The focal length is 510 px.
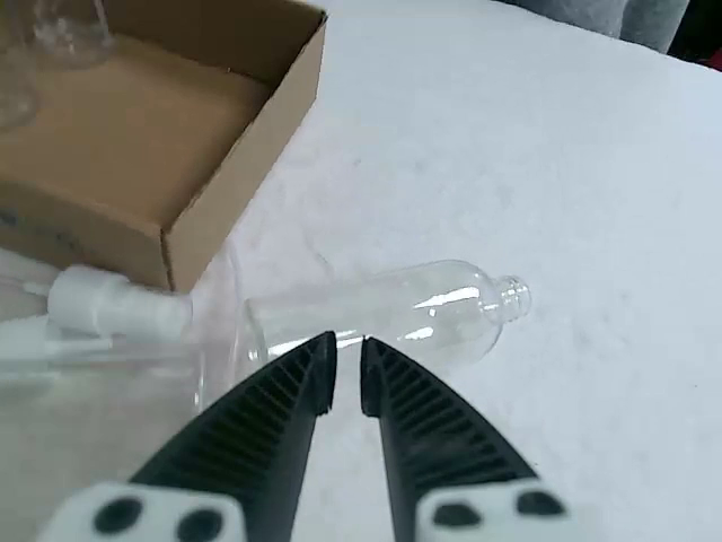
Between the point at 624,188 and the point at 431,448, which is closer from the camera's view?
the point at 431,448

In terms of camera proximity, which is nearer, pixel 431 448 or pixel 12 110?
pixel 431 448

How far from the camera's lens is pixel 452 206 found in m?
0.268

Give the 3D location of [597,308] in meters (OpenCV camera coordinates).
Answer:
(0.111, 0.019, 0.252)

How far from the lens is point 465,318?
9.01 inches

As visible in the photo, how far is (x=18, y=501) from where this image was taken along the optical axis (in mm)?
156

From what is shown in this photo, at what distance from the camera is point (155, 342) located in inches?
7.33

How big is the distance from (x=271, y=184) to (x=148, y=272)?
0.293 ft

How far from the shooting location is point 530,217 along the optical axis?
0.906 feet

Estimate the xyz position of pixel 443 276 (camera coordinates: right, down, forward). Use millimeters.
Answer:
(34, 2, 239)

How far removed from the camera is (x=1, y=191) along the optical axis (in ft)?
0.538

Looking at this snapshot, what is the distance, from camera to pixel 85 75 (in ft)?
0.859

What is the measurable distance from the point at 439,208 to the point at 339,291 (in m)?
0.077

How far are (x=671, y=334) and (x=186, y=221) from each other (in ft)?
0.765

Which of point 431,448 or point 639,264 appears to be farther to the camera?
point 639,264

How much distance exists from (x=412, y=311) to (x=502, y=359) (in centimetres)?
4.5

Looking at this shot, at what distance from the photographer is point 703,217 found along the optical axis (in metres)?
0.312

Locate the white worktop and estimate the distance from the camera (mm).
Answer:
[587, 169], 309 mm
